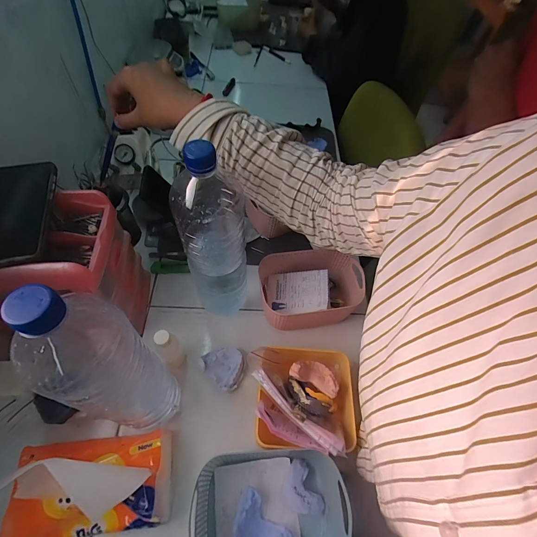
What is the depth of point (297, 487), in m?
0.383
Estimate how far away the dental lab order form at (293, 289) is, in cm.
53.0
